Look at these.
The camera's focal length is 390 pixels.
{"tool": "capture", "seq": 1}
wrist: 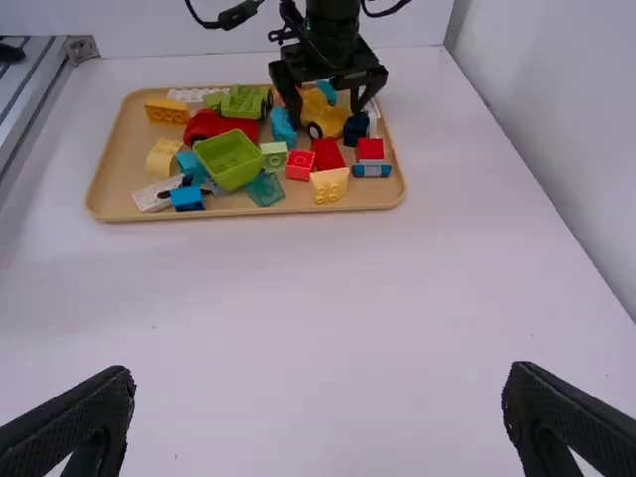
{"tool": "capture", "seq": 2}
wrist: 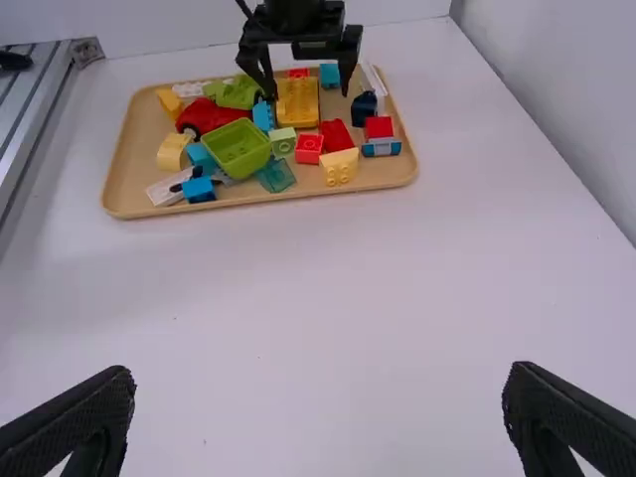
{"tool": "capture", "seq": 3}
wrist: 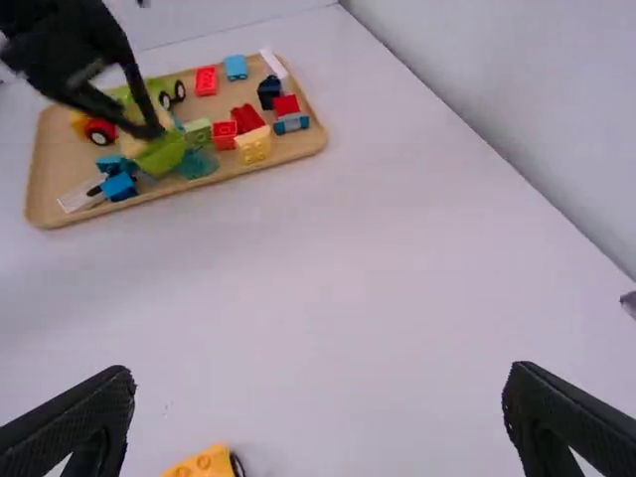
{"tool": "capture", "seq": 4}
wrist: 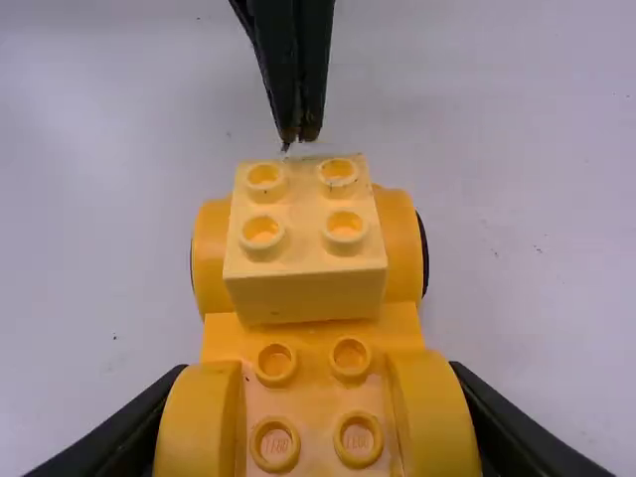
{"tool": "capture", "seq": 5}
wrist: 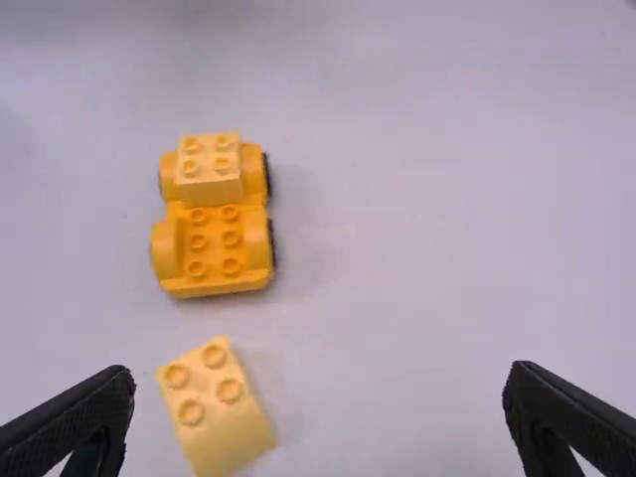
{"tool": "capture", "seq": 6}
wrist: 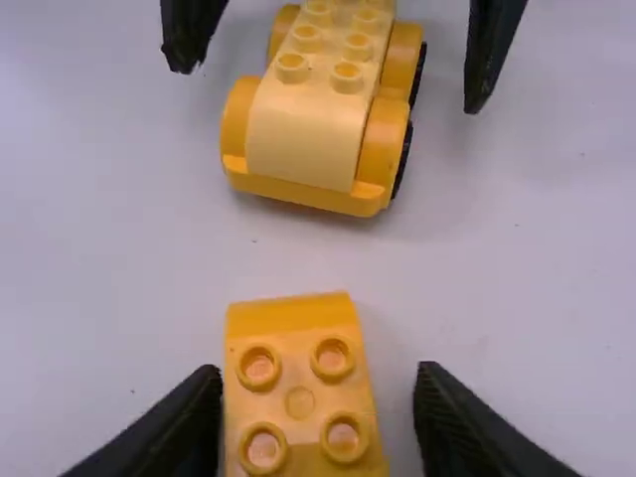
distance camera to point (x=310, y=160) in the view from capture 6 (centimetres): 11
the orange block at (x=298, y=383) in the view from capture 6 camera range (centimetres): 8
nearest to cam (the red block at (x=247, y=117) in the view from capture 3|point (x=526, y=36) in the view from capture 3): point (x=526, y=36) in the view from capture 3
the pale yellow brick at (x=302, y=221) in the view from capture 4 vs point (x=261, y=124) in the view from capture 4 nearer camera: pale yellow brick at (x=302, y=221) in the view from capture 4
